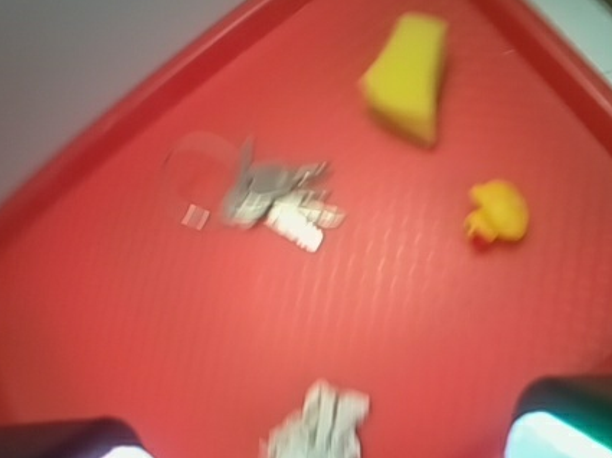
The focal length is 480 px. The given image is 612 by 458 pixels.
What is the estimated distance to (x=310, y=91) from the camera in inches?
11.65

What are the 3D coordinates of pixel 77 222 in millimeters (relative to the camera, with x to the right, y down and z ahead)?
(-150, -5, 317)

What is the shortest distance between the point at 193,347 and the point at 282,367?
56mm

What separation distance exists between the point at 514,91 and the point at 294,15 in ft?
0.476

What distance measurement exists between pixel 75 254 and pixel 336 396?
0.194m

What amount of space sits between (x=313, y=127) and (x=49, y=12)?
0.158m

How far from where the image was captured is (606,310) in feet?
0.729

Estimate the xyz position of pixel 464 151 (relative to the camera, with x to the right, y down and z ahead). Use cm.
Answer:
(8.7, -4.3, 26.2)

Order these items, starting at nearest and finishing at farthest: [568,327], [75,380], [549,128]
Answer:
[568,327]
[549,128]
[75,380]

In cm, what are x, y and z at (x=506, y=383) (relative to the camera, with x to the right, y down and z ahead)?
(10.0, 7.7, 22.5)

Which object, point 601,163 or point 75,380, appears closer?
point 601,163

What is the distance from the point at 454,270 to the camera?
0.247m

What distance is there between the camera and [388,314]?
250 mm

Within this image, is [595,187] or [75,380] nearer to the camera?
[595,187]

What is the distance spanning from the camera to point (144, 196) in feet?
1.010

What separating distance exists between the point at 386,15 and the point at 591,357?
0.227 m

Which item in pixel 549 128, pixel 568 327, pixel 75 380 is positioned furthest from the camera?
pixel 75 380

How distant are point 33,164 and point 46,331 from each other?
0.368ft

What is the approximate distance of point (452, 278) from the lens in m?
0.246

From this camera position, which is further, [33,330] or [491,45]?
[33,330]

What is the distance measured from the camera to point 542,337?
0.227 metres

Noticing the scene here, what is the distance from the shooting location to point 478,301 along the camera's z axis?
0.239 metres

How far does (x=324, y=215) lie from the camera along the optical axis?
0.892ft
